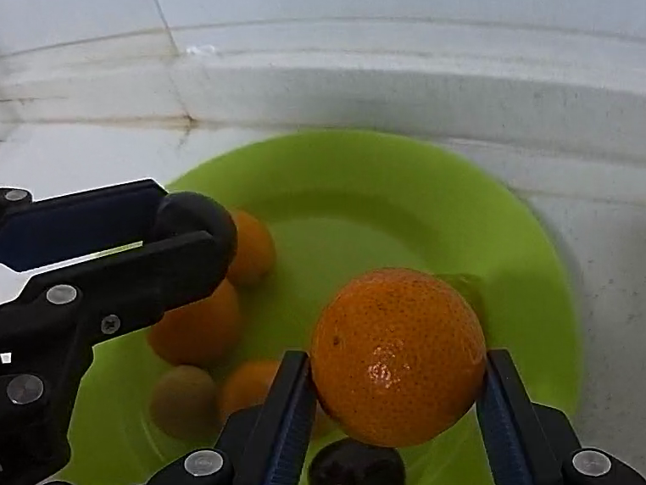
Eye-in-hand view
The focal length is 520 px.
In top-left-origin pixel coordinates, is the y of the larger orange at <399, 350> minus the y of the dark round fruit at <357, 480> negative or positive?
A. negative
B. positive
Answer: A
If you index the photo as a matrix with rows counted from the top, does the larger orange at <399, 350> sit in an earlier row than the dark round fruit at <357, 480>?
A. yes
B. no
Answer: A
